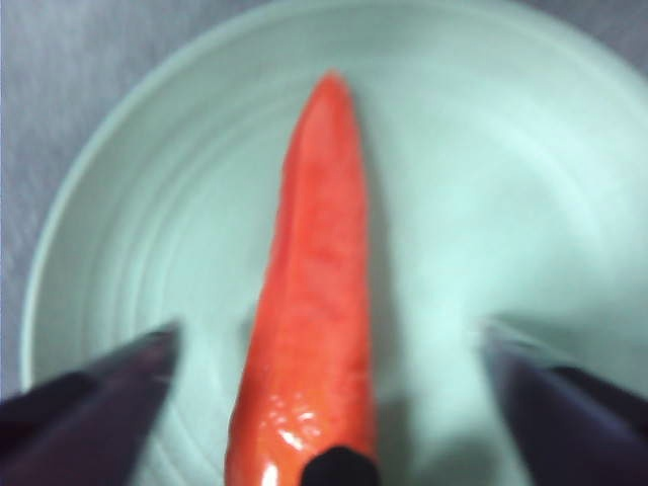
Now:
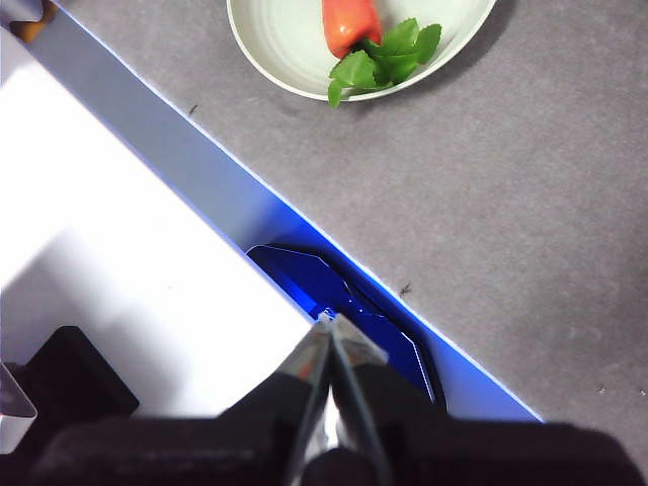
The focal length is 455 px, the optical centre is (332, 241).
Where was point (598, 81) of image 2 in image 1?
out of view
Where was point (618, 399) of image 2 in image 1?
out of view
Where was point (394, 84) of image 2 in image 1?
out of view
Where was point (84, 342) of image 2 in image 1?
out of view
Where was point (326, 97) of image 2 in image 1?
out of view
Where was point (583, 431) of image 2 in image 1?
on the gripper
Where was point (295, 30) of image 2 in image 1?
[200, 337]
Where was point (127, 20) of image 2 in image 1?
out of view
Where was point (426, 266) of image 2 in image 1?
out of view
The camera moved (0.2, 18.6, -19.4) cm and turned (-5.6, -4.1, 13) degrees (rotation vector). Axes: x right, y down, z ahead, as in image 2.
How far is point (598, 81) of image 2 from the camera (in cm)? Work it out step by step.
In image 1: out of view, so can't triangulate
Depth ~ 29.4 cm
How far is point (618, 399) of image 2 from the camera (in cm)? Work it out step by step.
In image 1: out of view, so can't triangulate
Depth ~ 26.5 cm
